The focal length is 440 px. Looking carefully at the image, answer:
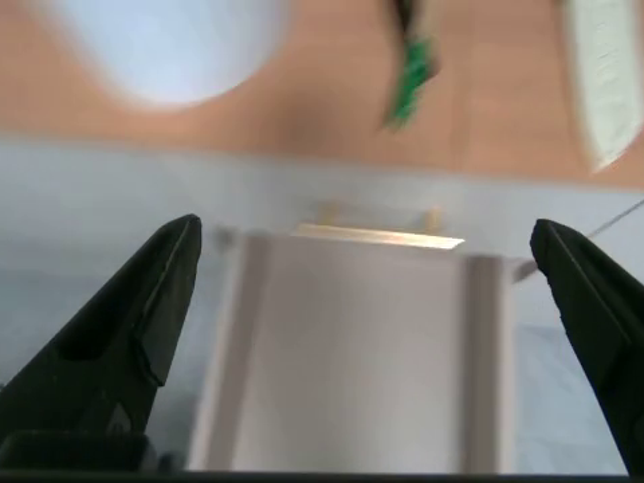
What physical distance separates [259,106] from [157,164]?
8.5 cm

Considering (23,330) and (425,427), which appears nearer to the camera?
(425,427)

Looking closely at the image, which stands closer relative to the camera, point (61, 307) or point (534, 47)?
point (534, 47)

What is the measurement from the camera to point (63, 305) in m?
1.104

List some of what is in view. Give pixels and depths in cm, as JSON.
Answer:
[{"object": "knife", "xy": [608, 74], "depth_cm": 29.7}]

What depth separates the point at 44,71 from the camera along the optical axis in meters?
0.342

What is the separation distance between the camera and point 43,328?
1.091 metres

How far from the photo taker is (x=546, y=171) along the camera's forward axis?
0.286 metres

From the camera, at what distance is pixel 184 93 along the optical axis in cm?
27.8

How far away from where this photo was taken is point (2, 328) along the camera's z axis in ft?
3.610

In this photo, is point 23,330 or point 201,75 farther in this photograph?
point 23,330

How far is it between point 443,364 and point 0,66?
1.965 feet

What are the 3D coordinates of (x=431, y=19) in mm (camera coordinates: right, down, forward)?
(85, -172, 336)

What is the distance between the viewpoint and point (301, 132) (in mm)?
308

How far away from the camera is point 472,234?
41.2cm

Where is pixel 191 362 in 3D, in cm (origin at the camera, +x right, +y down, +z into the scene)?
(-29.9, 27.9, 101.9)

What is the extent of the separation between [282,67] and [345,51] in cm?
4.9

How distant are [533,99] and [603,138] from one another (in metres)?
0.053
